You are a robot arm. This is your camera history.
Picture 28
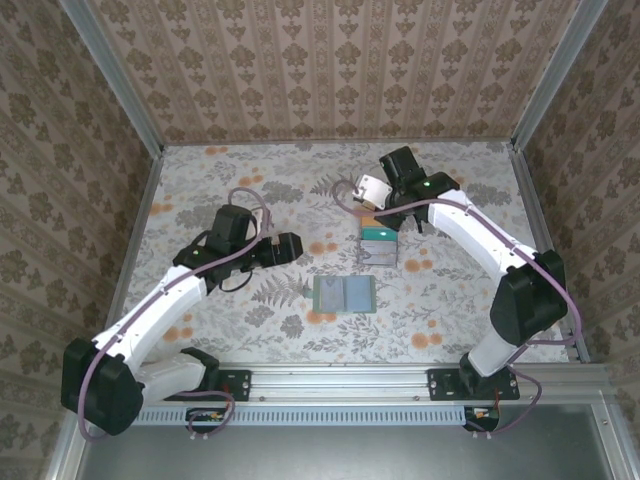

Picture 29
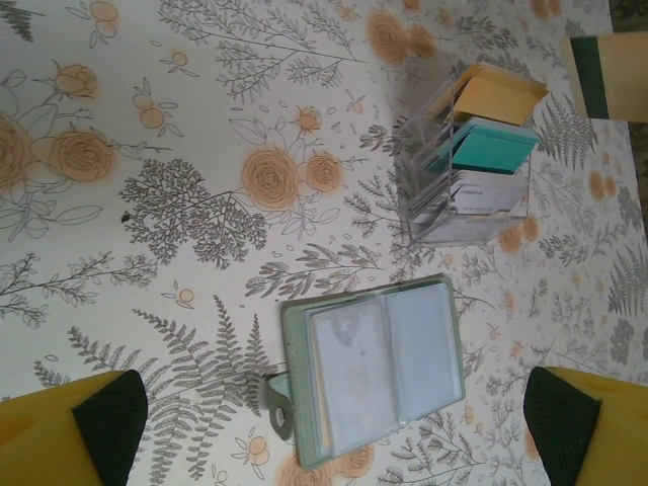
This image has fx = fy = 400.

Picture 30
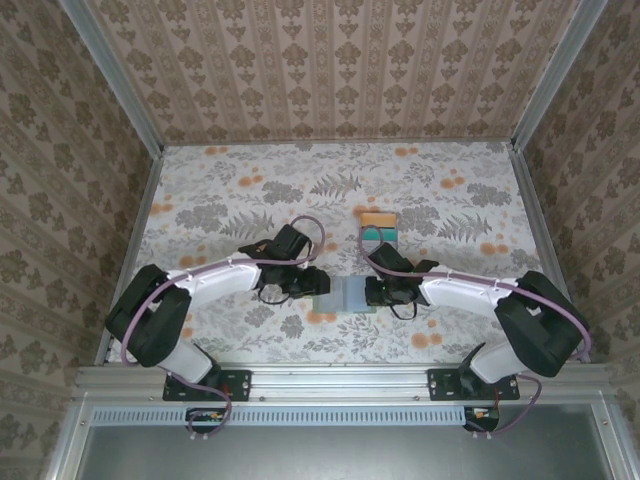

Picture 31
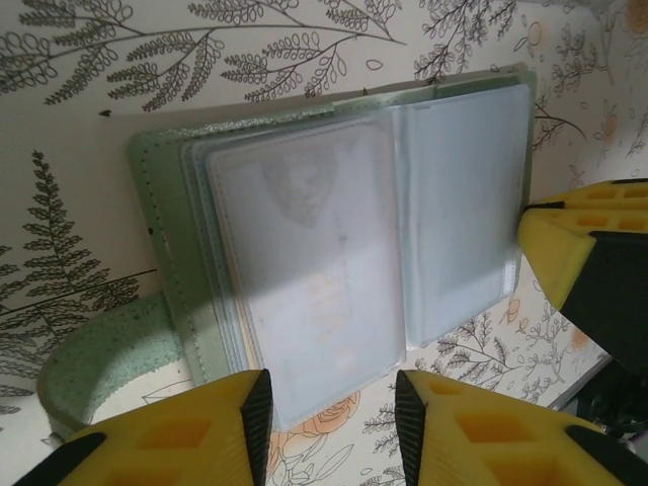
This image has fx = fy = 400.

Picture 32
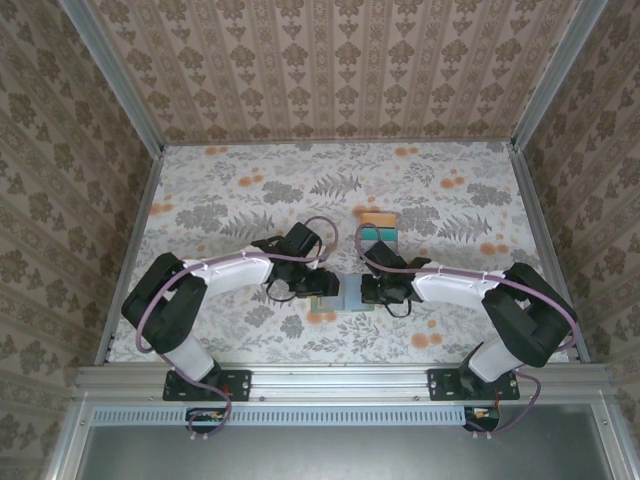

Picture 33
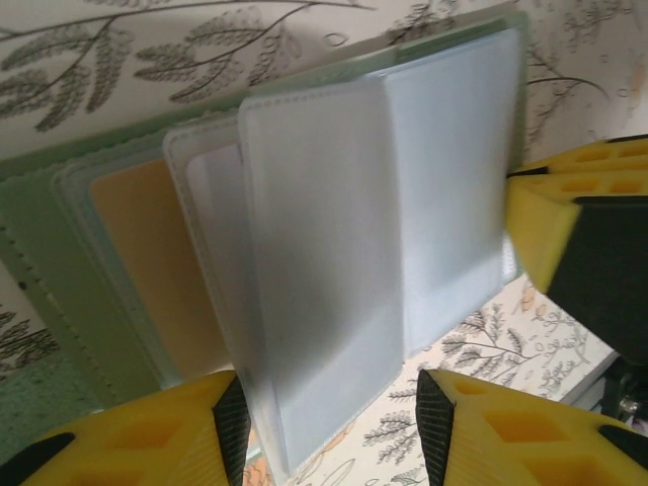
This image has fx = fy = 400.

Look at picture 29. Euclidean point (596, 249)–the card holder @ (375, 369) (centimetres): 38.5
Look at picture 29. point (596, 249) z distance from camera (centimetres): 49.4
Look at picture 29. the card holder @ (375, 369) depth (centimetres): 27.8
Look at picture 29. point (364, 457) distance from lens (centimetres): 27.6
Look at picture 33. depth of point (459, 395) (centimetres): 7.5
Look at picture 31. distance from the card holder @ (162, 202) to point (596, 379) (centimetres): 36.0
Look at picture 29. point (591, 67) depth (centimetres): 21.3
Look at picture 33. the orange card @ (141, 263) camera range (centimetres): 9.1
